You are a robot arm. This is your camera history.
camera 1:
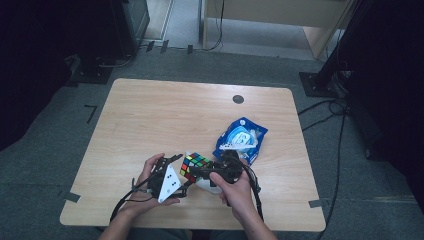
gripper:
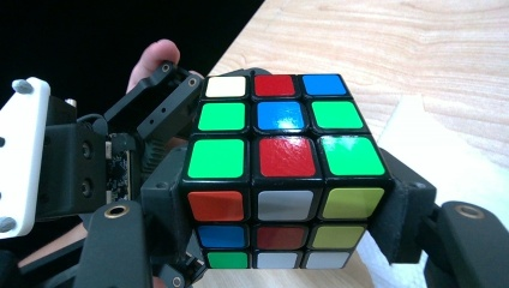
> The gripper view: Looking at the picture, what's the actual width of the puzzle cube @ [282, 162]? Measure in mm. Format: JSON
{"estimate_mm": 56}
